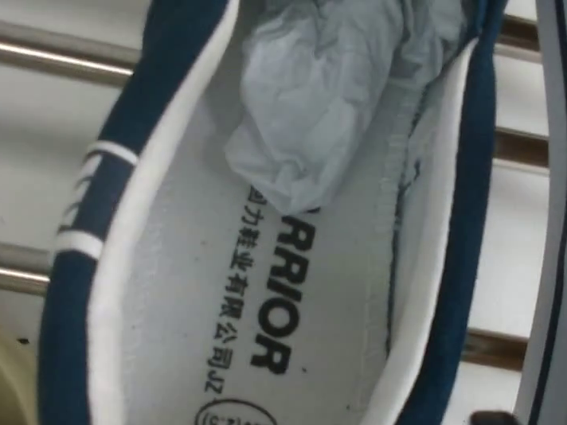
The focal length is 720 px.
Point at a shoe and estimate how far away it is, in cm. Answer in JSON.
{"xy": [256, 328], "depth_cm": 14.6}
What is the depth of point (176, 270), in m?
0.143
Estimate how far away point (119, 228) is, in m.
0.108
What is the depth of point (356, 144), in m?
0.152
